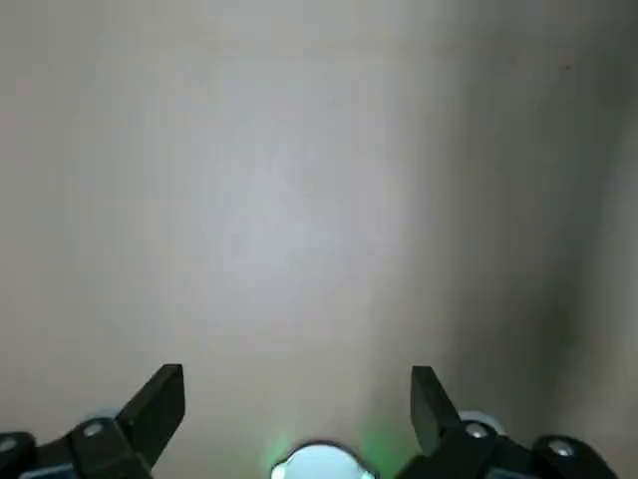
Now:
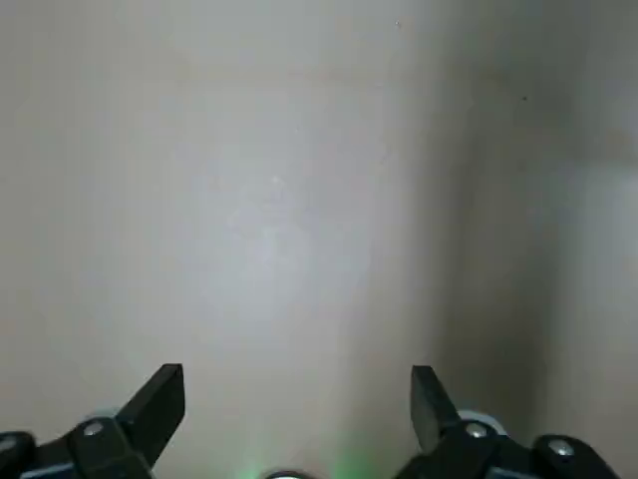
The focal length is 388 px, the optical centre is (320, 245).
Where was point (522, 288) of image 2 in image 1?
[556, 262]
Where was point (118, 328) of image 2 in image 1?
[152, 306]
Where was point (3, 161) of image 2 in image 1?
[35, 139]
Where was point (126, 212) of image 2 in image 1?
[159, 189]
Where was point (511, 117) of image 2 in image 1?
[552, 88]
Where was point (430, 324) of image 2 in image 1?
[462, 298]
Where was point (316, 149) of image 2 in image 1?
[352, 123]
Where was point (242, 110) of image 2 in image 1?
[277, 84]
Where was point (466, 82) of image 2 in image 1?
[506, 53]
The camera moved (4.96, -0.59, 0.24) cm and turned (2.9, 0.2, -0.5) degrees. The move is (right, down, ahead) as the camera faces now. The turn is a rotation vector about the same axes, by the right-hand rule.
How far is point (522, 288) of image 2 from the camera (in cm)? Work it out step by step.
Same point in image 1: (556, 262)
Lens distortion: small
Without the rotation = (556, 262) rotated by (-2.9, -0.2, 0.5) degrees = (555, 284)
Parallax in x = 555 - 522 = 33 px
Pixels from centre = 555 - 320 = 235 px
Depth = (focal length * move right - pixels from centre * move ahead) / parallax = (388 * 4.96 - 235 * 0.24) / 33 = (1924.48 - 56.4) / 33 = 1868.08 / 33 = 56.6 cm
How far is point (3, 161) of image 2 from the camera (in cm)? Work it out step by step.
Same point in image 1: (35, 139)
Lens distortion: small
Without the rotation = (35, 139) rotated by (-2.9, -0.2, 0.5) degrees = (37, 157)
Parallax in x = 37 - 3 = 34 px
Pixels from centre = 37 - 320 = -283 px
Depth = (focal length * move right - pixels from centre * move ahead) / parallax = (388 * 4.96 - (-283) * 0.24) / 34 = (1924.48 - (-67.92)) / 34 = 1992.4 / 34 = 58.6 cm
